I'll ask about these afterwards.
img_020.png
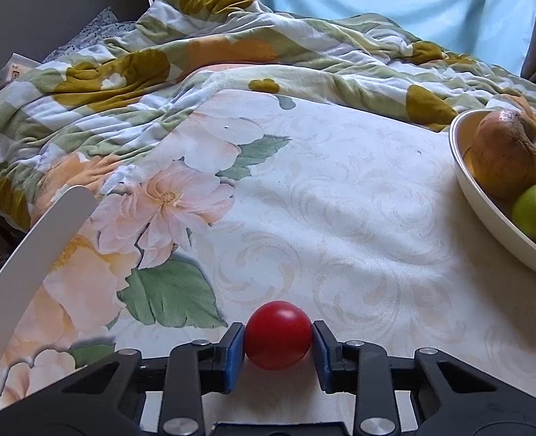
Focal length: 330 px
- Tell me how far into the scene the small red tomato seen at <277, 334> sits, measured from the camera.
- Approximately 5.0 inches
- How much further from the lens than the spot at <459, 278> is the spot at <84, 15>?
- Approximately 31.2 inches
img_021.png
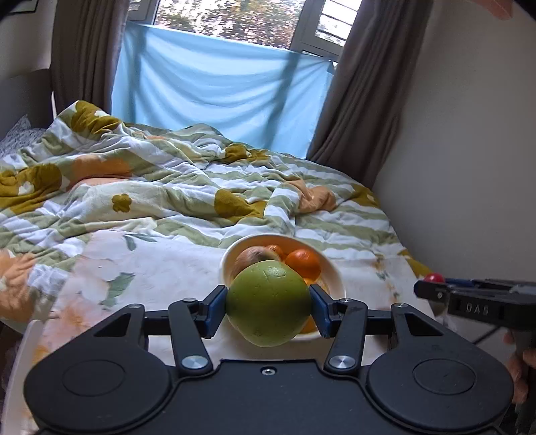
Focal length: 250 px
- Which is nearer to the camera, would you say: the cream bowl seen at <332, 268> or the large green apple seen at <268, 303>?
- The large green apple
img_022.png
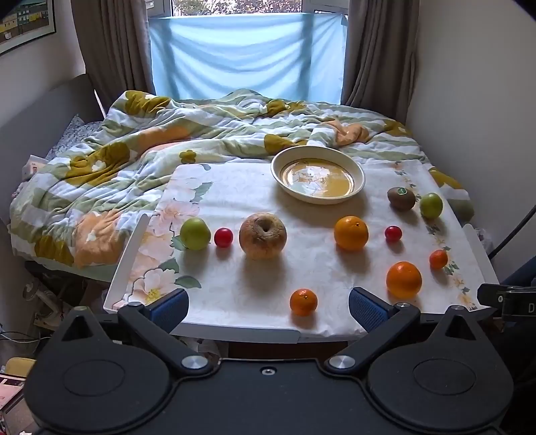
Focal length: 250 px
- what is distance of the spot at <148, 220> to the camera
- Approximately 16.5 inches
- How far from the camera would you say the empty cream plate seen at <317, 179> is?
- Approximately 20.1 inches
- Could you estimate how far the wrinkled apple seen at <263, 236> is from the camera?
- Approximately 13.5 inches
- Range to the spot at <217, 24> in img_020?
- Approximately 32.7 inches
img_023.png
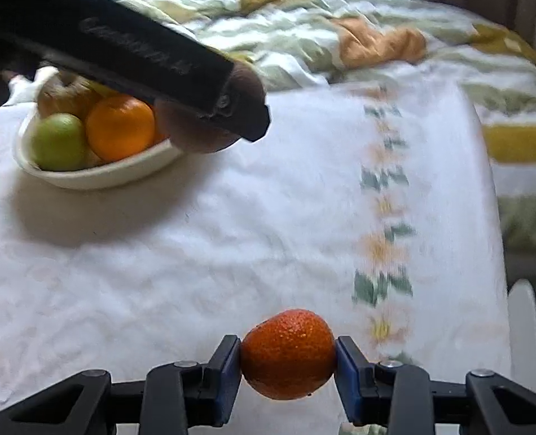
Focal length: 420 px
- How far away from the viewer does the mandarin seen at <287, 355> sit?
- Approximately 4.7 inches
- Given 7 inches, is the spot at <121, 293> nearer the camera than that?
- No
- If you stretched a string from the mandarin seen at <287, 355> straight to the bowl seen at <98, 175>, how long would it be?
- Approximately 8.6 inches
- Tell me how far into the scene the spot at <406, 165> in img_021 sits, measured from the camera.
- Approximately 43.9 inches
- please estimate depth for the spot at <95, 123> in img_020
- Approximately 26.3 inches
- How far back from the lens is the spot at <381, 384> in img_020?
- Approximately 2.8 inches
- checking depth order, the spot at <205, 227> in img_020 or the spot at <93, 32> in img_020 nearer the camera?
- The spot at <205, 227> in img_020
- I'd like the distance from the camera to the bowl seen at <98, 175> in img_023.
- Approximately 11.1 inches
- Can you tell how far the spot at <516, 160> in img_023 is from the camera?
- Approximately 18.2 inches
